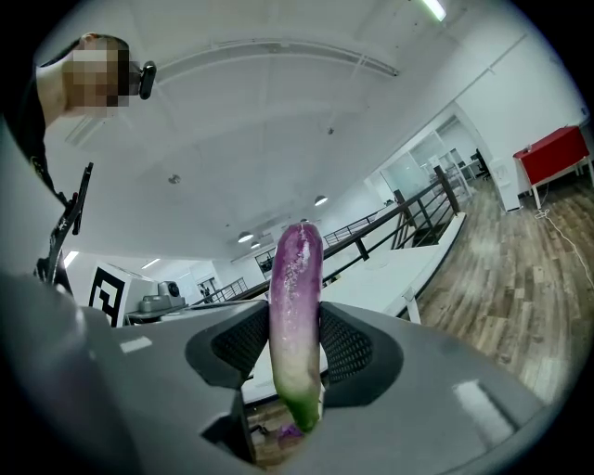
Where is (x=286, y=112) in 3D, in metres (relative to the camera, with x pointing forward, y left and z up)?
(2.237, 0.224, 2.419)

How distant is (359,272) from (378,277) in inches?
9.98

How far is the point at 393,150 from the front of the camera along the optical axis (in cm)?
293.4

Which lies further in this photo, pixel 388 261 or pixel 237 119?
pixel 237 119

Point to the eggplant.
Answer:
(295, 306)

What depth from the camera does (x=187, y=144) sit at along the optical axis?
1.754 meters

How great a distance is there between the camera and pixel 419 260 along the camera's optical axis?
0.685 m

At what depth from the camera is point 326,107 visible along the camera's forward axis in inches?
95.31

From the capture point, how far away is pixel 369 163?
12.772ft

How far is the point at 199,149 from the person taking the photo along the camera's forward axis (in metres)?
1.988

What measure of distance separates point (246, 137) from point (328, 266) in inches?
292.02

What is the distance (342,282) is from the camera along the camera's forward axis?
3.472 feet

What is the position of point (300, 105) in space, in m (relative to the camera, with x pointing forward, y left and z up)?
(2.189, -0.051, 2.586)

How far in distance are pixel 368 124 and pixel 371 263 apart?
4205 millimetres

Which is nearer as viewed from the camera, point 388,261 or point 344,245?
point 388,261

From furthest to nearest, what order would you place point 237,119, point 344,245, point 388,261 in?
point 237,119 → point 344,245 → point 388,261

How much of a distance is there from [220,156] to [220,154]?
4.4 centimetres

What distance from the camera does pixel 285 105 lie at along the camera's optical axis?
2.072m
